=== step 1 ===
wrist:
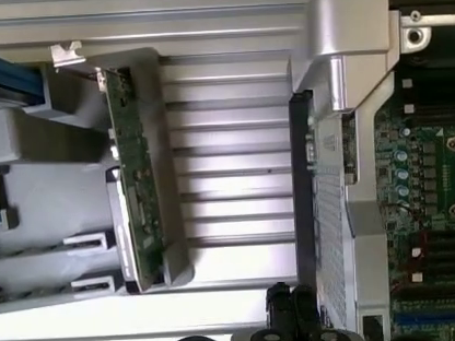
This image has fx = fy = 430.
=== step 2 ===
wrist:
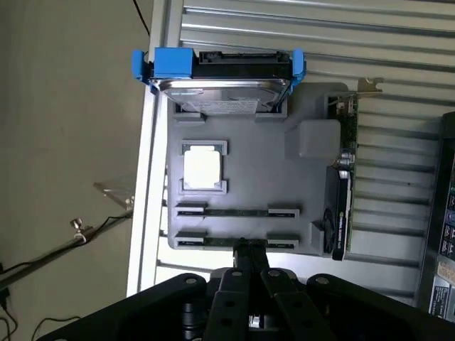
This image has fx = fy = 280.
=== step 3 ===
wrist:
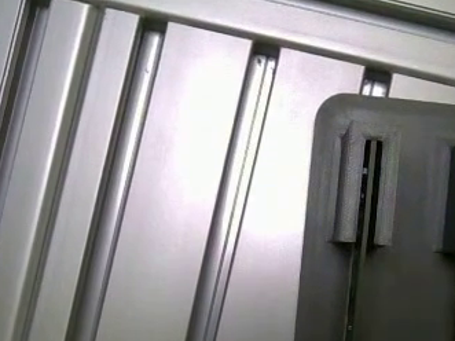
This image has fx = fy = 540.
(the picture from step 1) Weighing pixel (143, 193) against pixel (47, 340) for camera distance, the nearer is pixel (143, 193).
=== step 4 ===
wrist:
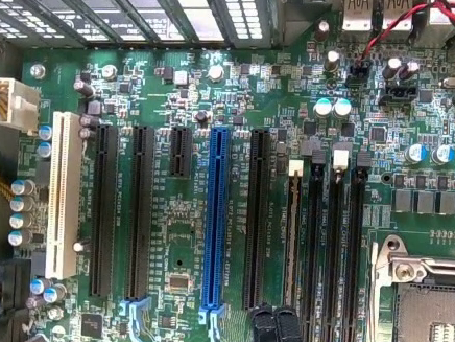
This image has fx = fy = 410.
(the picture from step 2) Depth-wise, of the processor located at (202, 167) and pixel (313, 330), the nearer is pixel (313, 330).
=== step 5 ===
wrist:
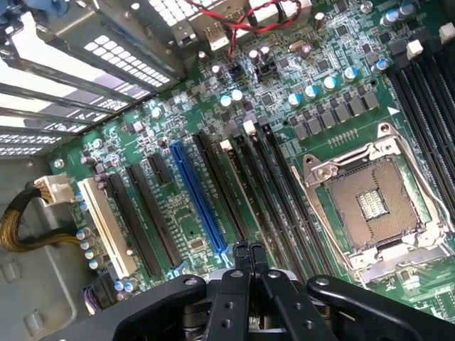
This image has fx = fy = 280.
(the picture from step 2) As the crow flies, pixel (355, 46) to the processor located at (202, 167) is 23.3 centimeters.
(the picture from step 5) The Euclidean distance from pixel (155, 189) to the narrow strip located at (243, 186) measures 7.3 centimeters.
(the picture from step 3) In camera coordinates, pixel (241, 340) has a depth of 17.6 centimeters.
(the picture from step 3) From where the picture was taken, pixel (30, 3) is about 20.4 centimeters away.
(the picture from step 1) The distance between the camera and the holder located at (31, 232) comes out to 37.9 centimeters.
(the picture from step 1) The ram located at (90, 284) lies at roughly 35.7 centimeters from the camera.
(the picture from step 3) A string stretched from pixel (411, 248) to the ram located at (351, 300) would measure 2.6 centimeters.
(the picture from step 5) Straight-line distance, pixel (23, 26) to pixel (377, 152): 21.3 centimeters.
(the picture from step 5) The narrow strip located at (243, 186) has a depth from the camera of 21.2 centimeters.
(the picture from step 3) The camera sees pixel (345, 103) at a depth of 18.0 centimeters.
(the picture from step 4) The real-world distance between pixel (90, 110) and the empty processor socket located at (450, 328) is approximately 21.4 centimeters.
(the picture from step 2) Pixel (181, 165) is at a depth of 33.8 centimeters.
